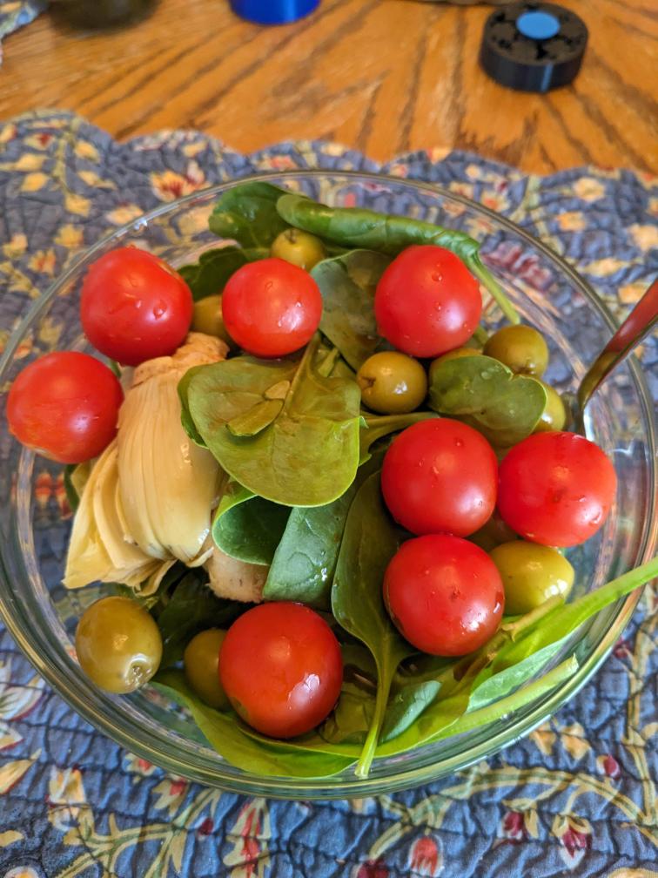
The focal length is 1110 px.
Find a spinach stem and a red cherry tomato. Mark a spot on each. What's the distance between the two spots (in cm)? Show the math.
Spinach stem: pixel (372, 730), depth ~ 22.3 cm
Red cherry tomato: pixel (281, 668), depth ~ 22.8 cm
Difference in the image plane ~ 2.2 cm
Depth difference = 22.8 - 22.3 = 0.5 cm
Distance = sqrt(difference in the image plane**2 + depth difference**2) = sqrt(2.2**2 + 0.5**2) = 2.3 cm
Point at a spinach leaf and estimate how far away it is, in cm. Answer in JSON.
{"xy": [365, 597], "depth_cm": 24.6}
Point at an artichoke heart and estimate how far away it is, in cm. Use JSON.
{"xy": [147, 483], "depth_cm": 24.5}
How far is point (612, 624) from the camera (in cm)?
24.7
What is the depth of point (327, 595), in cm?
24.8
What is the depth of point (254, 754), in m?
0.230
